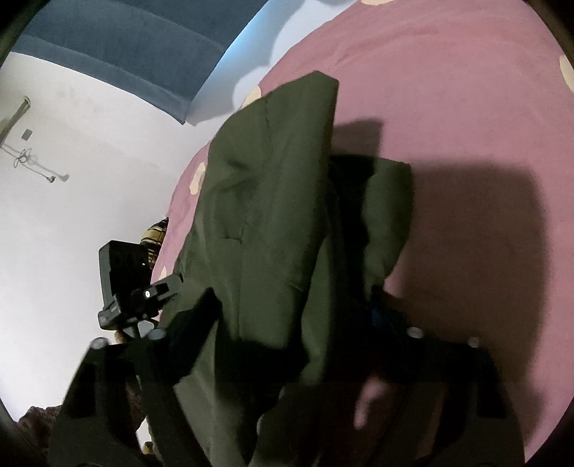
- the pink sheet at 466,143 depth value (m): 0.065
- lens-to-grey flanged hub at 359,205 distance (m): Can't see any grey flanged hub.
